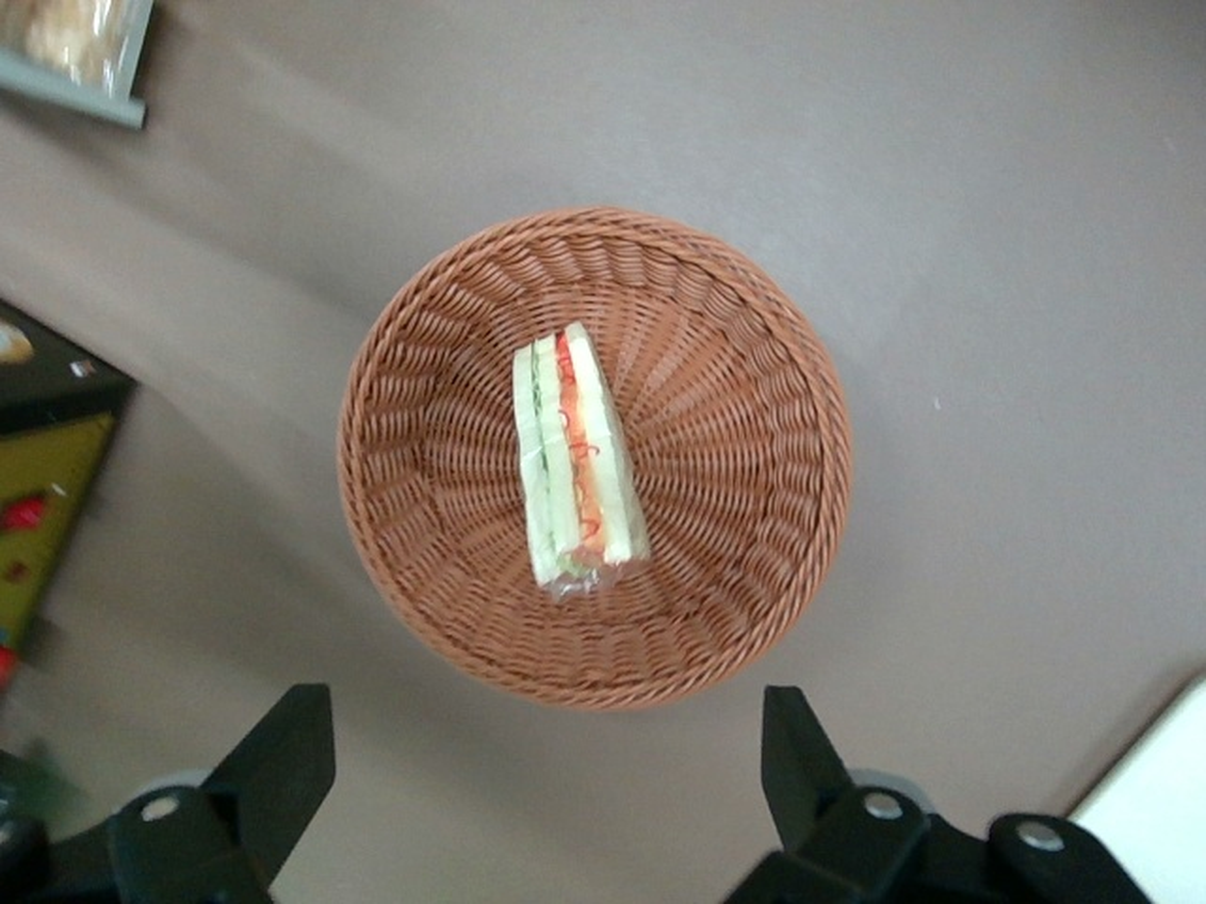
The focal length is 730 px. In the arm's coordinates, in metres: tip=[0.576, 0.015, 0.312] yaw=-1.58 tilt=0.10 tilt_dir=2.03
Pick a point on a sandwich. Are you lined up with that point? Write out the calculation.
Sandwich: pixel (575, 462)
Where the gripper would land: (619, 478)
Gap right in the picture ≈ -0.023 m
Gap up in the picture ≈ 0.007 m
Picture right, in the arm's axes = (cos(yaw), sin(yaw)) = (cos(-1.58), sin(-1.58)) = (-0.009, -1.000)
Picture up, in the arm's axes = (-sin(yaw), cos(yaw)) = (1.000, -0.009)
Move = gap right * picture right + gap up * picture up = -0.023 * (-0.009, -1.000) + 0.007 * (1.000, -0.009) = (0.007, 0.023) m
New position = tip + move = (0.576, 0.015) + (0.007, 0.023) = (0.583, 0.038) m
Distance to move = sqrt(0.007^2 + 0.023^2) = 0.024 m
Lined up (within 0.02 m)? 0.024 >= 0.02, so no
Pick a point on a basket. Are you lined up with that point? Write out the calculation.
Basket: pixel (756, 565)
Where the gripper would land: (619, 478)
Gap right in the picture ≈ 0.078 m
Gap up in the picture ≈ -0.073 m
Picture right, in the arm's axes = (cos(yaw), sin(yaw)) = (cos(-1.58), sin(-1.58)) = (-0.009, -1.000)
Picture up, in the arm's axes = (-sin(yaw), cos(yaw)) = (1.000, -0.009)
Move = gap right * picture right + gap up * picture up = 0.078 * (-0.009, -1.000) + (-0.073) * (1.000, -0.009) = (-0.074, -0.077) m
New position = tip + move = (0.576, 0.015) + (-0.074, -0.077) = (0.502, -0.062) m
Distance to move = sqrt((-0.074)^2 + (-0.077)^2) = 0.107 m
Lined up (within 0.02 m)? 0.107 >= 0.02, so no
